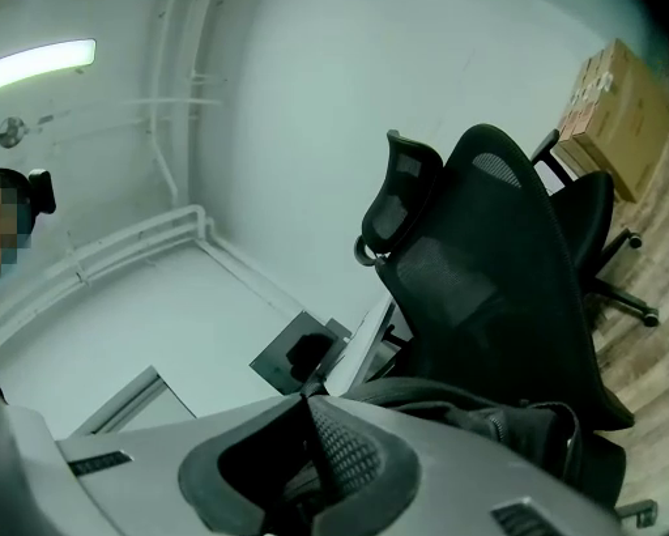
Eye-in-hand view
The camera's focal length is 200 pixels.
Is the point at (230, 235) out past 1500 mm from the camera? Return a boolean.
true
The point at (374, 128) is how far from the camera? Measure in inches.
49.9 in
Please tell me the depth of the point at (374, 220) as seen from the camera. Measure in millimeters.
608 mm
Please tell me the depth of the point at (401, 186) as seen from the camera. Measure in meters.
0.480 m
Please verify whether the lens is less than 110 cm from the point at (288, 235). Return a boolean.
false
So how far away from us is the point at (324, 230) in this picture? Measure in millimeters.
1692 mm
